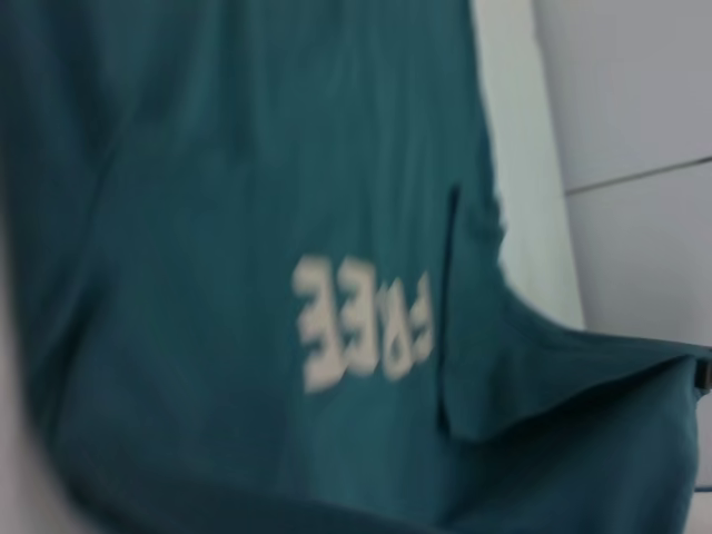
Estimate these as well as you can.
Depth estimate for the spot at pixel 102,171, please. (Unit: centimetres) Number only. 20.9
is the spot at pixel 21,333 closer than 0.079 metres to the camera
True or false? false
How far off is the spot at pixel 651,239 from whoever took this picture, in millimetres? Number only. 843
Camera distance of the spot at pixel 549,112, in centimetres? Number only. 88.2
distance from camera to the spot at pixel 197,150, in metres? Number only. 0.250
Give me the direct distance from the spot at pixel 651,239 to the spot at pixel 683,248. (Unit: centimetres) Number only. 3.7
